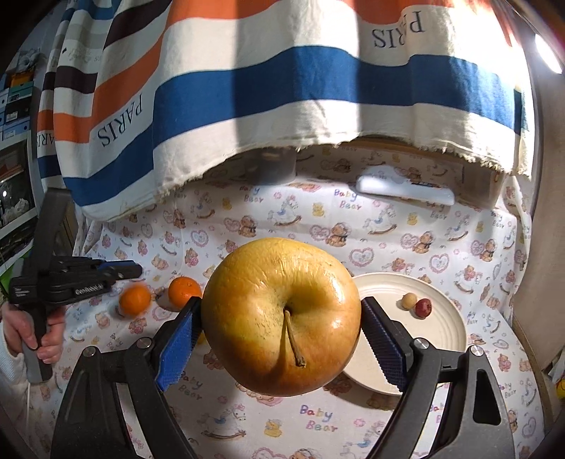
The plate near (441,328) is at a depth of 8 inches.
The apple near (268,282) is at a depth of 4 inches.
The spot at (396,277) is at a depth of 11 inches.
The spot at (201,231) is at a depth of 14 inches.
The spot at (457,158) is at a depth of 12 inches.
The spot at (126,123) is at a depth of 10 inches.
